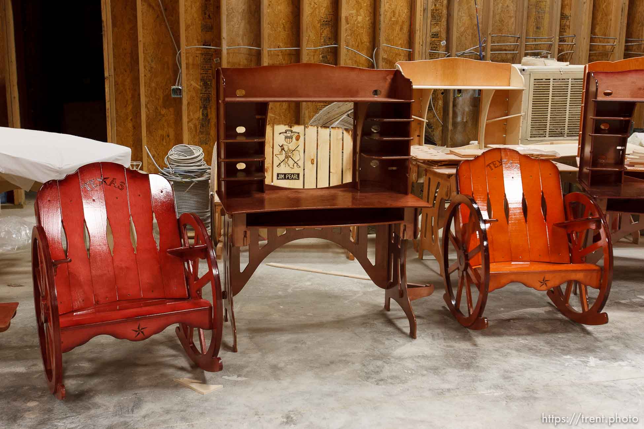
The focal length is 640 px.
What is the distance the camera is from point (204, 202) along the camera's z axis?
6.86 metres

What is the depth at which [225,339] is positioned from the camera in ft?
13.9

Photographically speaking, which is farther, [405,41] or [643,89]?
[405,41]

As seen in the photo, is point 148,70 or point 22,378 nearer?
point 22,378

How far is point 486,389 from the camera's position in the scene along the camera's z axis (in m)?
3.55

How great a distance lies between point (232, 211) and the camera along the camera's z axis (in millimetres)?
3836

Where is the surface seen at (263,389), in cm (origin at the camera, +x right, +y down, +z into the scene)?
(-32, 96, 353)

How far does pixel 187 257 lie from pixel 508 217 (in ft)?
7.76

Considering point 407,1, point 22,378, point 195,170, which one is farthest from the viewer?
point 407,1

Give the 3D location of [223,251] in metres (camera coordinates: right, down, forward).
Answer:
(-0.69, 0.26, 4.48)

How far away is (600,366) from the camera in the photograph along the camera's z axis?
3.86 metres

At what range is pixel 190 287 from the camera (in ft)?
12.6

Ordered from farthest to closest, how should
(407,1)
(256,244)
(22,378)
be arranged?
(407,1) → (256,244) → (22,378)

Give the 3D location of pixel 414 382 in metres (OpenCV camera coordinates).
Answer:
(0.53, 0.95, 3.63)

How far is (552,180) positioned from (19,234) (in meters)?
5.19

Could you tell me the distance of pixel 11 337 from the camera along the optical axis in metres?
4.18

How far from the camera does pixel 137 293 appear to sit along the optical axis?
3820mm

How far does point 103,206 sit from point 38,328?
79cm

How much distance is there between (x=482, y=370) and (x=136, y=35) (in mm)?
6084

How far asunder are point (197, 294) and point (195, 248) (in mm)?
284

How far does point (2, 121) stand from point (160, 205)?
16.5 feet

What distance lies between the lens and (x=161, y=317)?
133 inches

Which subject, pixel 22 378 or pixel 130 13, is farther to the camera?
pixel 130 13
